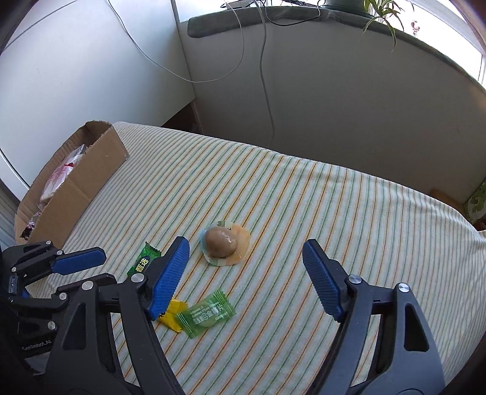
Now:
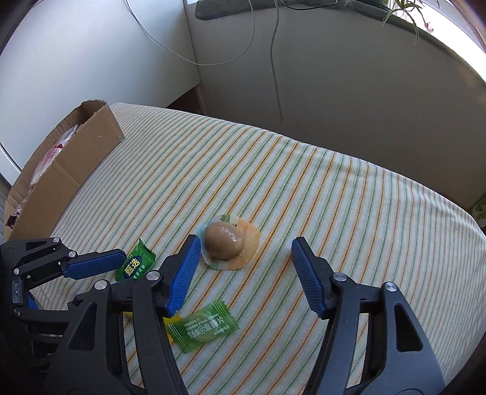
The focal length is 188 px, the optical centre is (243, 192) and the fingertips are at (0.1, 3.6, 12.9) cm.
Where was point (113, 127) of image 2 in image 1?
[118, 147]
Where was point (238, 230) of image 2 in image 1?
[232, 233]
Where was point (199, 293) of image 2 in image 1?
[202, 286]
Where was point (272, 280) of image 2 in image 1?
[262, 273]
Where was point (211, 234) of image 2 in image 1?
[211, 237]
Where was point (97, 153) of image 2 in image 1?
[105, 171]
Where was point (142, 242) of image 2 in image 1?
[151, 246]
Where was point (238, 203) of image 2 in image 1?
[232, 211]
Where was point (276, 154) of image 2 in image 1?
[264, 167]
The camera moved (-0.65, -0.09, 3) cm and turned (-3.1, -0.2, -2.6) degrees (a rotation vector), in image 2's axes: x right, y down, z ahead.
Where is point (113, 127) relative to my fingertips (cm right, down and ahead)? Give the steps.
Match in image 1: (118, 147)
Lens distortion: too large to triangulate
Estimated depth ~ 20.1 cm
Right of the camera ~ -18.0 cm
Down from the camera ~ -8.8 cm
From the fingertips = (right, down, depth) - fingertips = (-18.0, -8.8, 20.1) - (0.1, 3.6, 12.9) = (-18.1, -12.4, 7.2) cm
Between the fingers? no
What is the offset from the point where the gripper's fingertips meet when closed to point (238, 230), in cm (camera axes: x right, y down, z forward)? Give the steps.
Match in image 1: (232, 233)
Lens distortion: small
Corrected for the turn = (232, 233) rotated by (3.1, 0.2, 2.6) degrees = (231, 222)
Disparity in y = 222 - 230 = -8 px, too small to triangulate
Estimated depth ~ 12.6 cm
Right of the camera = (x - centre x) * depth / focal length = (238 - 243) * 12.6 / 188 = -0.3 cm
Down from the camera = (y - centre y) * depth / focal length = (230 - 192) * 12.6 / 188 = 2.5 cm
From the fingertips = (right, down, depth) - fingertips = (-0.3, 2.5, 12.6) - (0.1, 3.6, 12.9) = (-0.4, -1.1, -0.3) cm
Between the fingers? maybe
